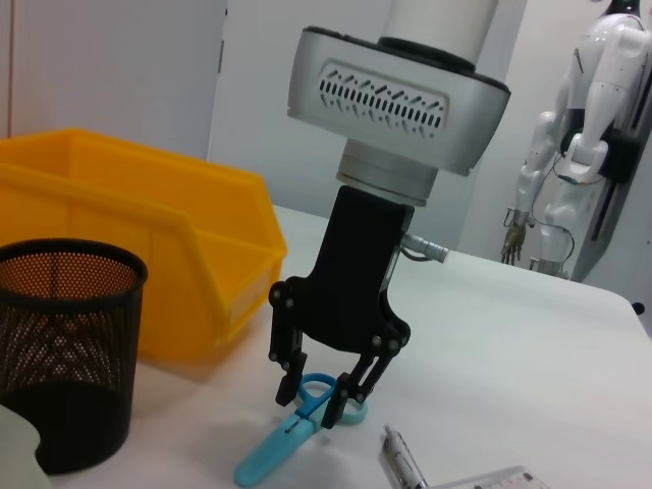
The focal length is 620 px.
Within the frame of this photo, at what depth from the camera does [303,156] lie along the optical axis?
2.942ft

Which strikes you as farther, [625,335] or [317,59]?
[625,335]

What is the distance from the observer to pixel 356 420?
42.5 cm

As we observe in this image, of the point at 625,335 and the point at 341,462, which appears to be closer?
the point at 341,462

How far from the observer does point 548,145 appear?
2122mm

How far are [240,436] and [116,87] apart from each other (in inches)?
16.16

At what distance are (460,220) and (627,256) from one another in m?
1.227

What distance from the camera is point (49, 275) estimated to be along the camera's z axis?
36.8 cm

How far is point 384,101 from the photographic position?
28.9 cm

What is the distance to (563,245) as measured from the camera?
71.02 inches

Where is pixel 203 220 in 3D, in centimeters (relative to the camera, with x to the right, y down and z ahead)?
(-10.1, -2.3, 54.1)

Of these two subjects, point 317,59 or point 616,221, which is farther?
point 616,221

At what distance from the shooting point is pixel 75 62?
570mm

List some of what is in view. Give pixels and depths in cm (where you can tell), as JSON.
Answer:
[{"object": "silver pen", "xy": [401, 459], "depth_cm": 38.2}, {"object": "black mesh pen holder", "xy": [62, 345]}, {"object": "yellow bin", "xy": [122, 234], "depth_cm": 42.0}]

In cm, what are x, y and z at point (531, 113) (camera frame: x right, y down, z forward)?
(79.4, -50.0, 234.0)

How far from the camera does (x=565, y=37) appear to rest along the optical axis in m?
2.231

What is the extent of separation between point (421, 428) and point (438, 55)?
0.855 feet

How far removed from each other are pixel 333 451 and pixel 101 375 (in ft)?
0.503
